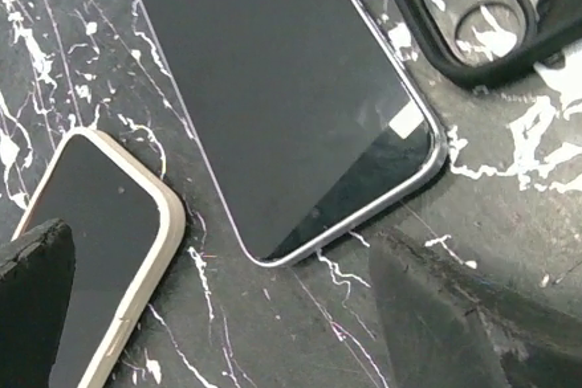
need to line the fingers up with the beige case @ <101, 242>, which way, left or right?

Pretty sure it's left.

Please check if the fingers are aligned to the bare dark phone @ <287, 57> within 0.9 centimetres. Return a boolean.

False

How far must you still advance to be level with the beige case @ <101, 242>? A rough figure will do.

The beige case @ <101, 242> is 4 centimetres ahead.

